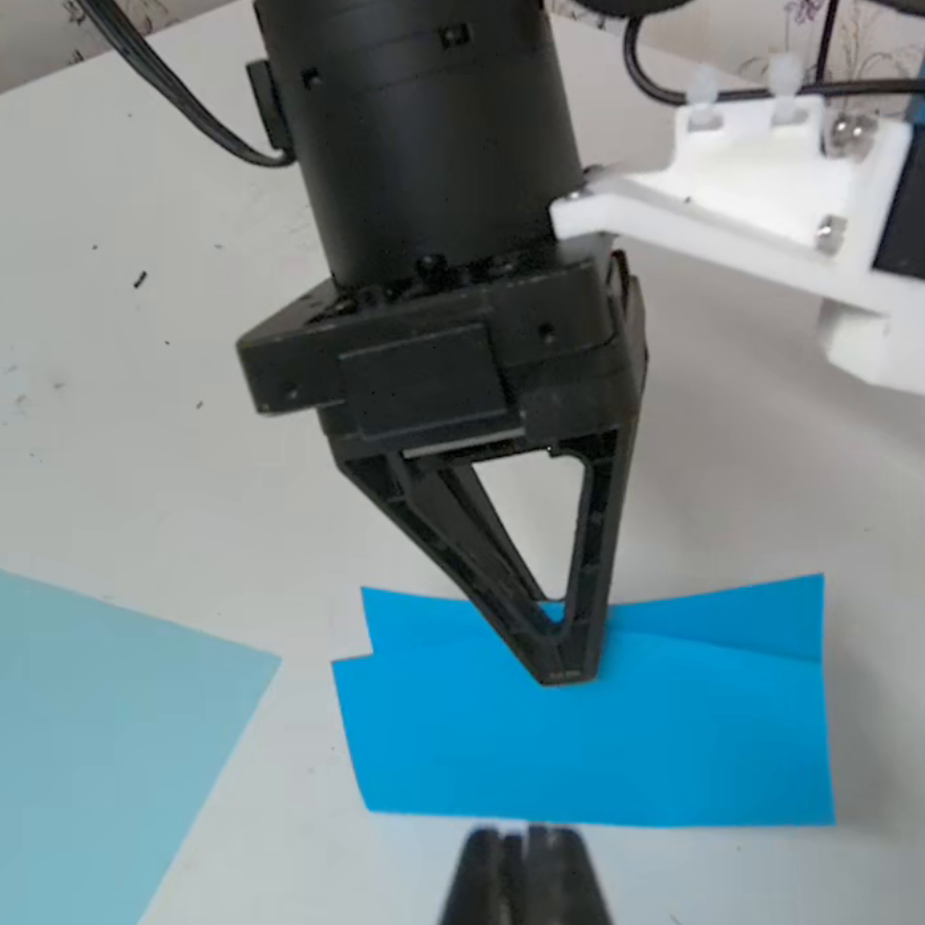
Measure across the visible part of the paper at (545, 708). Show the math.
True span ≈ 12.1 cm
Opposite edges: (343, 715), (826, 700)
Apparent span = sqrt((826 - 343)^2 + (715 - 700)^2) = 483 px
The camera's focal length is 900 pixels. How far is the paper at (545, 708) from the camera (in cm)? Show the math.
Depth = focal length * true span / apparent span = 900 * 12.1 / 483 = 22.5 cm
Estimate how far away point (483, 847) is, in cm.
9.0
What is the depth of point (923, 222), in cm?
16.2
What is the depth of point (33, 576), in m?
0.305
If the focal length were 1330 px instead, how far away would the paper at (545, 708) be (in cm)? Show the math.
Depth = focal length * true span / apparent span = 1330 * 12.1 / 483 = 33.3 cm
